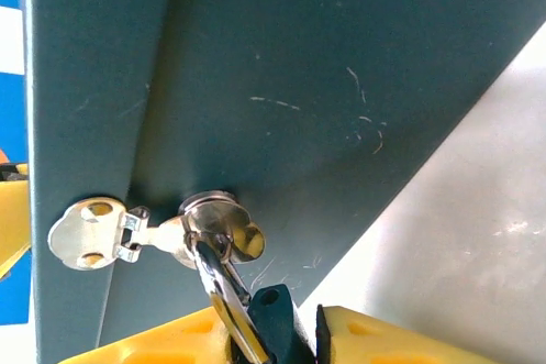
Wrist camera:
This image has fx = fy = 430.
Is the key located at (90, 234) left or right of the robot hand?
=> Left
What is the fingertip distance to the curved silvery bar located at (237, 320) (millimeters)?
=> Approx. 24 mm
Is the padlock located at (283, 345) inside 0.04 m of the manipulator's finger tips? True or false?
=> True
